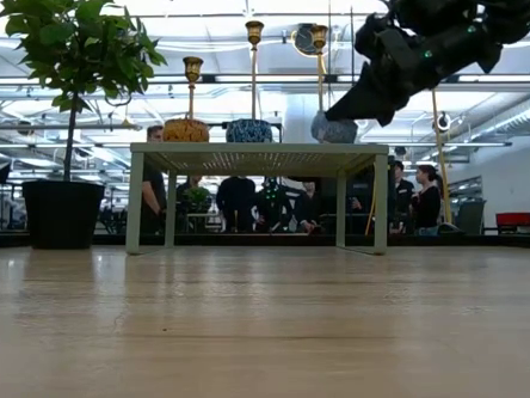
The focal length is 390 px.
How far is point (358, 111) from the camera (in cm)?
48.6
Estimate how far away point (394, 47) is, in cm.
40.3
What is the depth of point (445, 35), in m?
0.47
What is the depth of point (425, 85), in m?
0.48
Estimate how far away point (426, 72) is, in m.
0.47
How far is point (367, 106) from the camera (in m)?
0.47
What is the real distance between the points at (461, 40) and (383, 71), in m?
0.10
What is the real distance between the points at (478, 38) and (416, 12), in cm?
8.3
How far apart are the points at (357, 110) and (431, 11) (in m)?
0.15
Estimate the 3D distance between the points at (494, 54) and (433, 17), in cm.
8.6
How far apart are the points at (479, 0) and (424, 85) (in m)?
0.11
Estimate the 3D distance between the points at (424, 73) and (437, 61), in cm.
2.0
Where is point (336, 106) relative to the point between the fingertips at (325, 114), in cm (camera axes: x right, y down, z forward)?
1.2, -0.7, -0.9
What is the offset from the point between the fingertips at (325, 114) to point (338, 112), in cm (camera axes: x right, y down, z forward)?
1.5, 0.1, -1.1
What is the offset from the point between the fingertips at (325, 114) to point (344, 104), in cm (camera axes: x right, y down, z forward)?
2.2, -0.9, -1.3
